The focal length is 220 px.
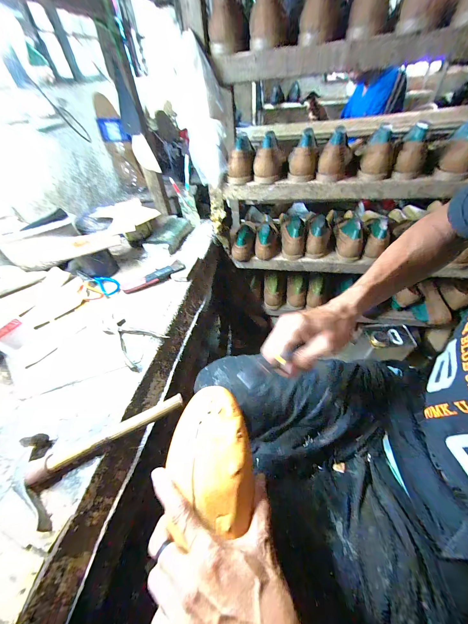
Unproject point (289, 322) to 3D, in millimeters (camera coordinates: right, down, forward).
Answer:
(78, 15, 312)

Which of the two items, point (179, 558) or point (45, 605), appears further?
point (45, 605)

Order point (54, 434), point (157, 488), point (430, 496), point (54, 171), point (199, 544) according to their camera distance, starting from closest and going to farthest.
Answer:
point (199, 544)
point (157, 488)
point (430, 496)
point (54, 434)
point (54, 171)

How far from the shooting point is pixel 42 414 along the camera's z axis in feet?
1.354

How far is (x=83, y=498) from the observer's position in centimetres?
32.1

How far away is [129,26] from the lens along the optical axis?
1146mm

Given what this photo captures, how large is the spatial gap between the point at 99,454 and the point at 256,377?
0.937 ft

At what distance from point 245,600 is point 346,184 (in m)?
0.788

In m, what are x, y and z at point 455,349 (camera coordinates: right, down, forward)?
(0.259, 0.045, 0.258)

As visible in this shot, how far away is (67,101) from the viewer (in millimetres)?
912

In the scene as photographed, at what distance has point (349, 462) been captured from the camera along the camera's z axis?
1.222ft

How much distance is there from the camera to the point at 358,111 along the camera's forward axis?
110.0 cm

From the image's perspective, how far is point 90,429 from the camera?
1.251ft

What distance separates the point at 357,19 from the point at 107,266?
2.533ft

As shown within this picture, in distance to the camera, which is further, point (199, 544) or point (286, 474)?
point (286, 474)

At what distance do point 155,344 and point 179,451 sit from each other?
0.265m

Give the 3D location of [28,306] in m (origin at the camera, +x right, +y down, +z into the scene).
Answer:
(-0.555, -0.013, 0.605)

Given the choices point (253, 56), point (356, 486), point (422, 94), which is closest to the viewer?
point (356, 486)

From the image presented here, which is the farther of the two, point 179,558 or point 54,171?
point 54,171

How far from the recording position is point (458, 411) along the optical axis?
23.7cm

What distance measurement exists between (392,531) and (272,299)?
0.758 metres

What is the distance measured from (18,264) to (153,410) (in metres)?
0.653

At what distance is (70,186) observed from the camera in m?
0.930
